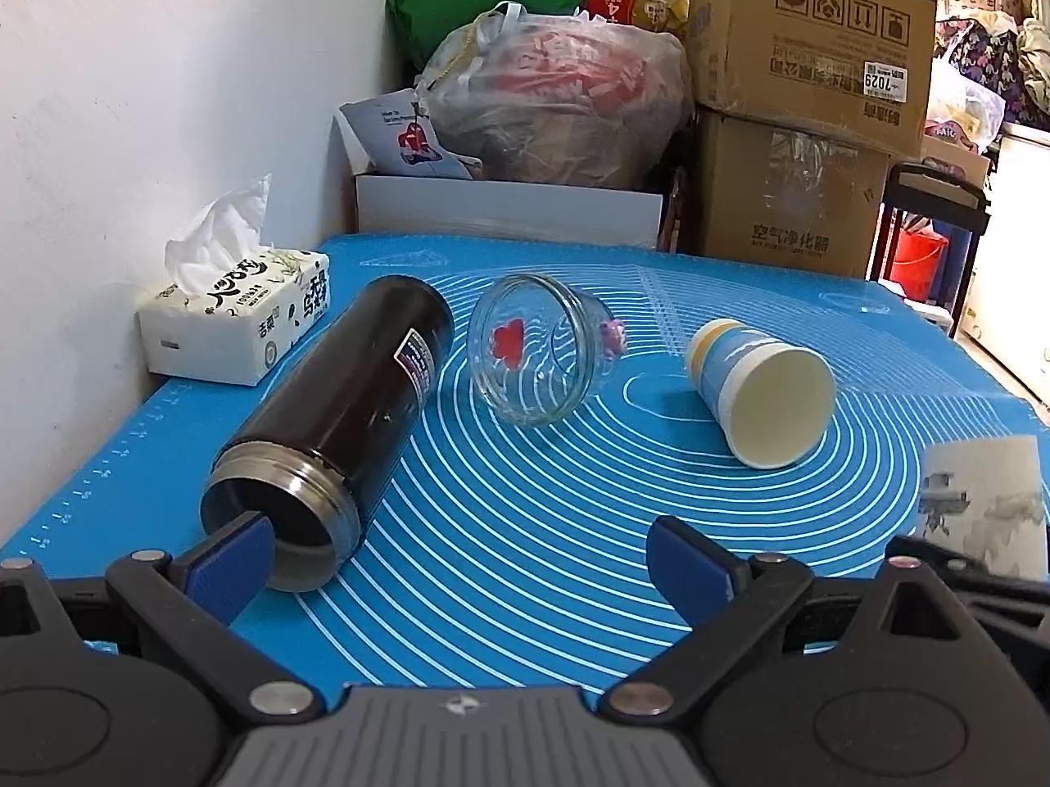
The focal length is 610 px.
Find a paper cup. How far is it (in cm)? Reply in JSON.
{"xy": [763, 394], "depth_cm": 27.7}
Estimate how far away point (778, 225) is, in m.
0.655
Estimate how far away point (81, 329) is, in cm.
29.4
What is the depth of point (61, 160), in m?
0.256
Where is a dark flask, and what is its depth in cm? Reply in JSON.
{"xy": [329, 431], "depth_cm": 21.6}
